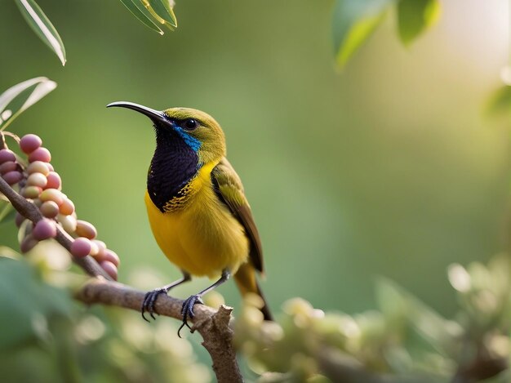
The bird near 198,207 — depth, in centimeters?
Somewhere near 49.4 cm.
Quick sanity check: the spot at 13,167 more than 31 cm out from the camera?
Yes.
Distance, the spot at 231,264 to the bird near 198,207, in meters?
Estimated: 0.039 m.
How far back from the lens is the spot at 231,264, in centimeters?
Estimated at 51.8 cm.
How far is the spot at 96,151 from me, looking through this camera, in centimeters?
About 66.3 cm.
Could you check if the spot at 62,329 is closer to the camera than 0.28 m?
No.
